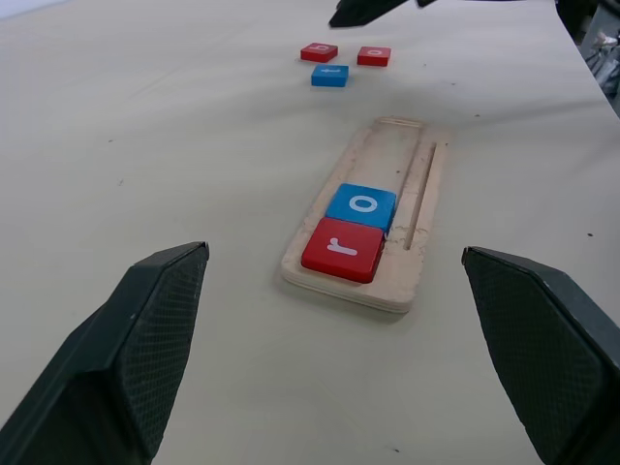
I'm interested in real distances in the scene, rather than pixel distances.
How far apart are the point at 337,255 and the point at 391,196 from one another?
0.05 m

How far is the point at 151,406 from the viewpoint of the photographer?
66mm

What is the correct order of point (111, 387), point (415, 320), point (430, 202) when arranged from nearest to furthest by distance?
point (111, 387)
point (415, 320)
point (430, 202)

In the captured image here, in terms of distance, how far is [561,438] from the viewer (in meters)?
0.06

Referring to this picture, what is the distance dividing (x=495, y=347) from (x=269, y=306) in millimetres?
84

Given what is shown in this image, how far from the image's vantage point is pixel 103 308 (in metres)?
0.06

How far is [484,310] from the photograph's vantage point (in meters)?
0.09

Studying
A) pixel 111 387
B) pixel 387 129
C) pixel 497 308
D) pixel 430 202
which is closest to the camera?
pixel 111 387

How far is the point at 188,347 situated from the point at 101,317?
0.095 ft

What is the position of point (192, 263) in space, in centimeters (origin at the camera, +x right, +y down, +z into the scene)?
(-2.7, 0.6, 8.7)

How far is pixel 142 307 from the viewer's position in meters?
0.06

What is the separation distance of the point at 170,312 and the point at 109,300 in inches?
0.44

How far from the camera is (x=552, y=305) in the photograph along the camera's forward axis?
6.6 cm

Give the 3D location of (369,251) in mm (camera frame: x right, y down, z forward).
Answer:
(25, 7, 155)

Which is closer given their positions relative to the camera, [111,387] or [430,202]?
[111,387]

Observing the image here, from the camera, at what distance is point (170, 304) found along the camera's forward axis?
74 millimetres

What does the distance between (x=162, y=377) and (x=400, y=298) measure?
0.09 meters

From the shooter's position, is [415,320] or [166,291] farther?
[415,320]

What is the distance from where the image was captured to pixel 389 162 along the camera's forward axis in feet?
0.72

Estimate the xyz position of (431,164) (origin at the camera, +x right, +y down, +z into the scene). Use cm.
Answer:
(6.9, -4.0, 21.3)

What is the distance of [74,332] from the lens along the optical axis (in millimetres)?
61

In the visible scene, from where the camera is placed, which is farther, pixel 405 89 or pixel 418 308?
pixel 405 89

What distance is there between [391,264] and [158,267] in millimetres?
103
